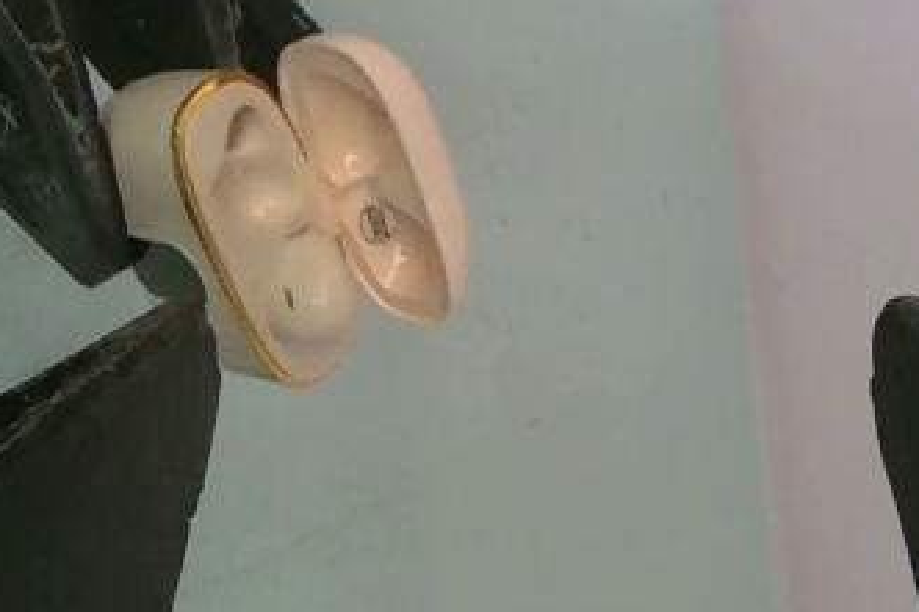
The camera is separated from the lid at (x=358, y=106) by 18.3cm.
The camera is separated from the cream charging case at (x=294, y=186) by 18.3cm.
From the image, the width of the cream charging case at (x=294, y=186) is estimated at 4.4cm.
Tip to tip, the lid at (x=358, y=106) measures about 5.1cm.
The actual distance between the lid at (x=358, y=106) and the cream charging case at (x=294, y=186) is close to 1.6cm.
